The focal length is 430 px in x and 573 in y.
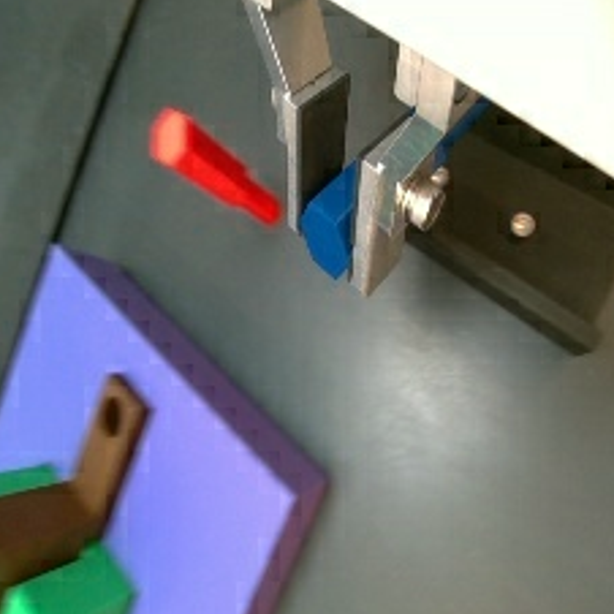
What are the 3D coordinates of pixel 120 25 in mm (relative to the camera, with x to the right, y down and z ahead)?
(-160, -182, 371)

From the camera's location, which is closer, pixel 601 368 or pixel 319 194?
pixel 319 194

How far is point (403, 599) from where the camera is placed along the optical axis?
0.24 m

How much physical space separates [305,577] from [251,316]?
5.29 inches

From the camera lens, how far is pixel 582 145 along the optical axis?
0.06 meters

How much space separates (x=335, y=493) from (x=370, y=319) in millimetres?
85

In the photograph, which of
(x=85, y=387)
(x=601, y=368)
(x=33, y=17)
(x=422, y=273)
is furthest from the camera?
(x=33, y=17)

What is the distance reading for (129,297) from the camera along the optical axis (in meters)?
0.31

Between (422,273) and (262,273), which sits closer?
(422,273)

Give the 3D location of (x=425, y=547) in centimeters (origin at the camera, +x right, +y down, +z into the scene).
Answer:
(6.8, 10.3, 23.8)

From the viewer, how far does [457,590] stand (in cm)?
22.9

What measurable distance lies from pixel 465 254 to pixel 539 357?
6.8 centimetres

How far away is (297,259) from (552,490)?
0.18m

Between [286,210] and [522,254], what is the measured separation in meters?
0.15

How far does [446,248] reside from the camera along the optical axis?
204mm

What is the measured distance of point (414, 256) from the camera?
25.7cm

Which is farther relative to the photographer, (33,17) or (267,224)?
(33,17)

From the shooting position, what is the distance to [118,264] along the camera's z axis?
36.0 centimetres

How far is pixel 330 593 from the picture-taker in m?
0.26

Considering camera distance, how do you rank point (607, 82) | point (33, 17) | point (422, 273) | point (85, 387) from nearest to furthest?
point (607, 82)
point (422, 273)
point (85, 387)
point (33, 17)

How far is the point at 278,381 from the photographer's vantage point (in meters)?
0.29

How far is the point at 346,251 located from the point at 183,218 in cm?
22.3

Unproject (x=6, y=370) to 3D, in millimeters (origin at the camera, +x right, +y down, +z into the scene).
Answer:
(-284, 45, 403)
